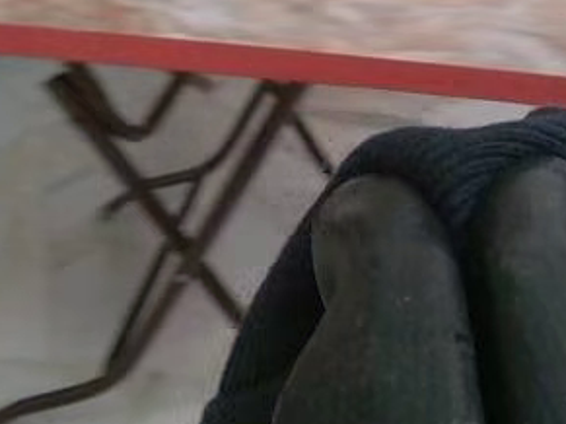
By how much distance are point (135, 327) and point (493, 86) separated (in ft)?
2.351

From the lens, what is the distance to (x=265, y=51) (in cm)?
38.4

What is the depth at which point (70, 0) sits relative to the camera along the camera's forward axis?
0.428 metres

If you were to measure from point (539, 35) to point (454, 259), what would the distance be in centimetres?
34.6

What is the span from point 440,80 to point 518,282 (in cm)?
31.7

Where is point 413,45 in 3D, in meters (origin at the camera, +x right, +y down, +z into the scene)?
(0.064, -0.082, 0.381)

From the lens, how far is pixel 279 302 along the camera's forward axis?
0.108 metres

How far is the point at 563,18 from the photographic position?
15.89 inches

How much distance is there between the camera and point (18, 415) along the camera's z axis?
100.2 cm

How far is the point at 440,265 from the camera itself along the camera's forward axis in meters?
0.074

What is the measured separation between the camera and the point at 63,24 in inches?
16.07

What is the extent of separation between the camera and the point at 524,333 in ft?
0.211

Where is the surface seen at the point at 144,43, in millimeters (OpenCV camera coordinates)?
(-67, -83, 398)

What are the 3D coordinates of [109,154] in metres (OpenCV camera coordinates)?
(-0.164, -0.056, 0.784)

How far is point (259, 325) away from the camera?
11.1 centimetres
